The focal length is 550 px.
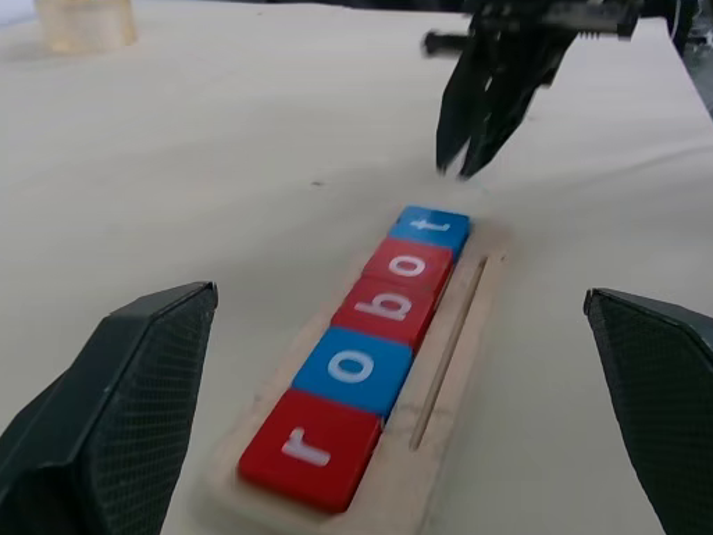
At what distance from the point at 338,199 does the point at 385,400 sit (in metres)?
0.144

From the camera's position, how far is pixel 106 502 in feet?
0.198

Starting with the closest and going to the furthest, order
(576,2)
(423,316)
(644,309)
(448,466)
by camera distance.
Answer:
(644,309)
(448,466)
(423,316)
(576,2)

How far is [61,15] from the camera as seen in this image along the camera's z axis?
522 millimetres

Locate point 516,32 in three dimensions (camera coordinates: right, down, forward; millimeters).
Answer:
(73, -108, 248)

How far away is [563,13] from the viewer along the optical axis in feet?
0.788

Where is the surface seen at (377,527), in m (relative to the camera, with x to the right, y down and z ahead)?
(0.005, 0.062, 0.129)

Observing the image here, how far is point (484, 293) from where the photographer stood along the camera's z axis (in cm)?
20.5

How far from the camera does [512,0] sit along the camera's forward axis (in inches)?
9.66

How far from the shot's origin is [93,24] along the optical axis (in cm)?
53.2

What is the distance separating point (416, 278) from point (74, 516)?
0.525 feet

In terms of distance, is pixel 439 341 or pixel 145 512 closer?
pixel 145 512

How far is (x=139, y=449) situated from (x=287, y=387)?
0.098m

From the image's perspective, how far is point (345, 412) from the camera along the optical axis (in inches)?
6.01

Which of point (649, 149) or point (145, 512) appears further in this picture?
point (649, 149)

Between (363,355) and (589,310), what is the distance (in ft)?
0.271

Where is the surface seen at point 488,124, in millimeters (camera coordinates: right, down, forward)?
(63, -69, 261)

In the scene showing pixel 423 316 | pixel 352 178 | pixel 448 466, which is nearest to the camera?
pixel 448 466

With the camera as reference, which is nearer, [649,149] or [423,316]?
[423,316]

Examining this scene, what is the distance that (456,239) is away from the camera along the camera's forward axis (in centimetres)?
23.5

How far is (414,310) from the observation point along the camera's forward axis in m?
0.190

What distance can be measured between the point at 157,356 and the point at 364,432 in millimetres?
86
